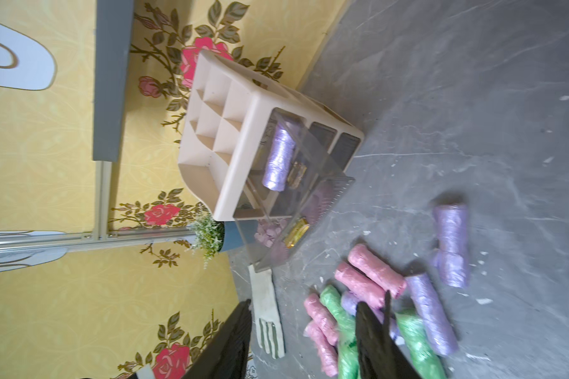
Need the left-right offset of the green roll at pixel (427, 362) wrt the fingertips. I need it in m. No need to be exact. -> Right: 0.19 metres.
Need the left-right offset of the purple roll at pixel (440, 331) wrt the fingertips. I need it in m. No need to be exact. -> Right: 0.20 metres.
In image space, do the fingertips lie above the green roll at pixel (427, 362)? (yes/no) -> Yes.
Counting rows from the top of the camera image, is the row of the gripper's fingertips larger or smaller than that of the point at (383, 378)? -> Smaller.
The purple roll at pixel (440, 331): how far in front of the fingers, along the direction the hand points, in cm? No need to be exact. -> 13 centimetres.
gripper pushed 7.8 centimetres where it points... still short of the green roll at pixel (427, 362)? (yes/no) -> Yes.
